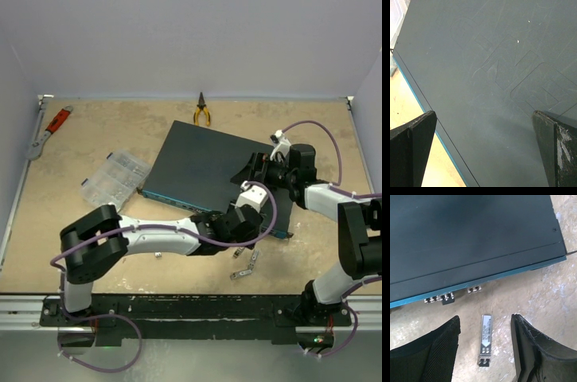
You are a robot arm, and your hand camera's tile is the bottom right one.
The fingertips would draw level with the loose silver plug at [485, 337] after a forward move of 0.8 cm.
